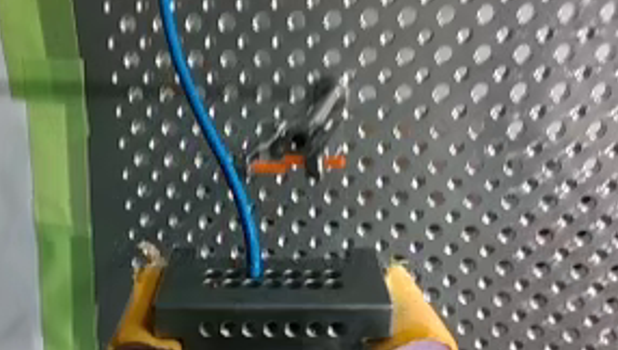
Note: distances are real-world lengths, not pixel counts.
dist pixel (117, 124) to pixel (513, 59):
232 mm
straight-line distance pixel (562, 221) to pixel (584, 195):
18 mm
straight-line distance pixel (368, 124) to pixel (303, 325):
270 mm
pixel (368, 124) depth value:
380 mm
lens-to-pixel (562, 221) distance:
378 mm
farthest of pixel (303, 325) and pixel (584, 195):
Pixel (584, 195)
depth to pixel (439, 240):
390 mm
